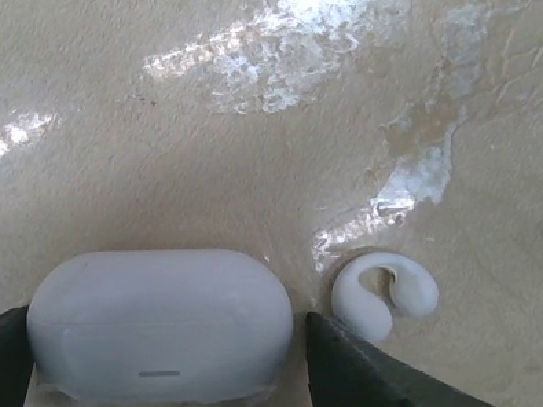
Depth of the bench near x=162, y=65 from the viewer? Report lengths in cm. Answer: Its depth is about 14.0 cm.
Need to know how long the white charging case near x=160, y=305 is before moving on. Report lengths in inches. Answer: It measures roughly 2.5 in.
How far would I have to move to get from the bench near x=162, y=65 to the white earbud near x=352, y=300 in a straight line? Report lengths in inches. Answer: Approximately 3.1 in.
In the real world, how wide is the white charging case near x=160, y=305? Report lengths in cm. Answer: 3.7 cm
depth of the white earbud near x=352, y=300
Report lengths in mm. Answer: Close to 141 mm.
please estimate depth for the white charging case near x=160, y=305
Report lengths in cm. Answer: 12.6 cm.
